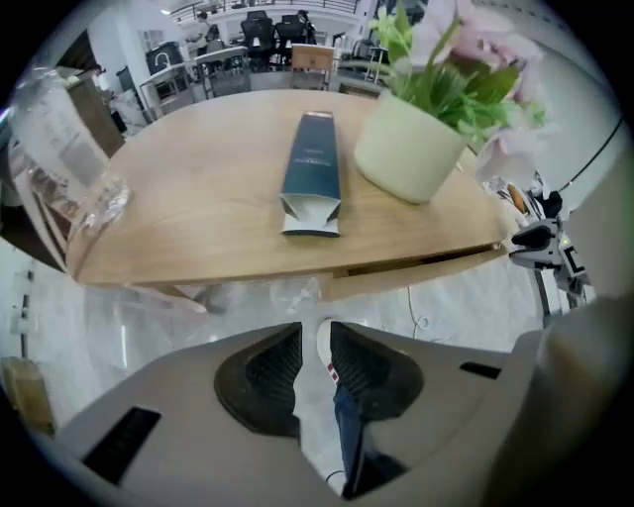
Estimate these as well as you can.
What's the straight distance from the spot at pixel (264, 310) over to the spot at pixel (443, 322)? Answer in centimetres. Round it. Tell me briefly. approx 80 centimeters
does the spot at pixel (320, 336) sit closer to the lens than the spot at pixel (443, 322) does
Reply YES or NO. YES
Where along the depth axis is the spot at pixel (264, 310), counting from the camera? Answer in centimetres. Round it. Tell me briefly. Looks like 51 centimeters.
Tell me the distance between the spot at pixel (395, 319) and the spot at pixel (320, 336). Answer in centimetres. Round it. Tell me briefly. About 32 centimeters apart.
